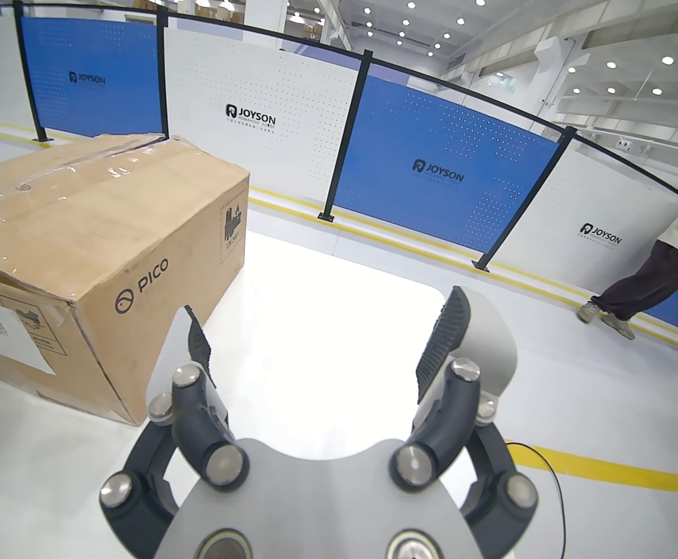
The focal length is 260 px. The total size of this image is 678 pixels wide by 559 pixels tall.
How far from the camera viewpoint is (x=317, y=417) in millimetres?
280

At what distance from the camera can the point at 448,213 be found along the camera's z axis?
2130 millimetres

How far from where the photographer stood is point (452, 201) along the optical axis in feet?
6.813

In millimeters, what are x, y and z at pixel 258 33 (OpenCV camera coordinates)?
(-561, -1685, 1667)

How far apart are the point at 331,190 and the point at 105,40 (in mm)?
2101

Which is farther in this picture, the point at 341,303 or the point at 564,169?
the point at 564,169

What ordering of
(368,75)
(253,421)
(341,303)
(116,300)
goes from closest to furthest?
(116,300), (253,421), (341,303), (368,75)

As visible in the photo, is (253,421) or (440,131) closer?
(253,421)

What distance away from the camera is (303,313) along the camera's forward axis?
0.404 meters

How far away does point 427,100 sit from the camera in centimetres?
173.0

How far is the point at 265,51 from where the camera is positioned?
1.710 m

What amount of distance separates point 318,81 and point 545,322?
2.365 metres

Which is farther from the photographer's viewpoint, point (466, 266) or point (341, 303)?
point (466, 266)

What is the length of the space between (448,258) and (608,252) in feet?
4.624

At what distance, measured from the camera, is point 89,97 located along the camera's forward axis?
197.3cm

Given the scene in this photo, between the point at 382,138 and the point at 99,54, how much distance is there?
92.06 inches

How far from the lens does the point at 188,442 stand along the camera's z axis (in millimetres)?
63

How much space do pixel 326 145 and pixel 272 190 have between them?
642 millimetres

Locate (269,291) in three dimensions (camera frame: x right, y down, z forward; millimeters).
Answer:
(-113, 27, 419)

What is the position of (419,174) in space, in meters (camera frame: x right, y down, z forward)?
(0.634, -0.793, 2.003)

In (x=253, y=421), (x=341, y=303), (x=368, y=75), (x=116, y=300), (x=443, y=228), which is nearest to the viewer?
(x=116, y=300)

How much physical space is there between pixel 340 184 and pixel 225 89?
3.728 feet

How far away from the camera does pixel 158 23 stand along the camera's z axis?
5.412 ft
